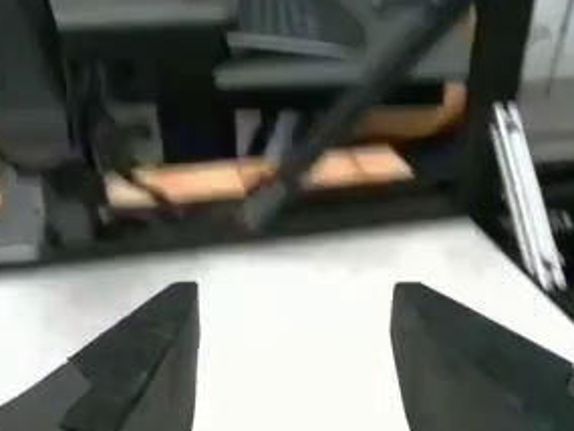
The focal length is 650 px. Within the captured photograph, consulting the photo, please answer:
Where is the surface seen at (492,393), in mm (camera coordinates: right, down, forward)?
(22, 19, 73)

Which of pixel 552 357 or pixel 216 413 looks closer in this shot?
pixel 552 357

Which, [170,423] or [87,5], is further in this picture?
[87,5]

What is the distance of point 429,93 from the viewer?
2.907ft

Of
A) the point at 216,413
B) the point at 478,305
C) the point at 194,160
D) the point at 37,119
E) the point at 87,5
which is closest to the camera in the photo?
the point at 216,413

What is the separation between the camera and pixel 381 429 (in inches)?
15.80

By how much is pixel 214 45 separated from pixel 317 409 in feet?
1.841

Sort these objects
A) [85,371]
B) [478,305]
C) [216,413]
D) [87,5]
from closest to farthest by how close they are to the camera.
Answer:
[85,371]
[216,413]
[478,305]
[87,5]

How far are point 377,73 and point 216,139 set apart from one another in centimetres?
39.5

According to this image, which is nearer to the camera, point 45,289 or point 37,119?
point 37,119

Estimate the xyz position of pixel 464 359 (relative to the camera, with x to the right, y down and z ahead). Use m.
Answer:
(0.020, 0.017, 0.079)

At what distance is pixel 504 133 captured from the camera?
0.576 m

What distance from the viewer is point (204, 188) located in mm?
670

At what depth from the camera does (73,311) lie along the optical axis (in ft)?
1.625

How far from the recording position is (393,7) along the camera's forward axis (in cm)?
109.9

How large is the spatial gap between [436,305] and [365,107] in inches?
19.06

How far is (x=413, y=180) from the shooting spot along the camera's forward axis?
0.676 metres

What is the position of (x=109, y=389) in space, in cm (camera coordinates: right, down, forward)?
(-1.9, 1.9, 6.9)

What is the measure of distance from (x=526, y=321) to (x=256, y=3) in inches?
27.96

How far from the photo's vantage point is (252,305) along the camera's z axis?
509 millimetres

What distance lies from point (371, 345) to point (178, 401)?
0.396 meters

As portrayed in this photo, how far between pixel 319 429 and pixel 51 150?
0.920 ft

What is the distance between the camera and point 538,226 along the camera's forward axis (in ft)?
1.814
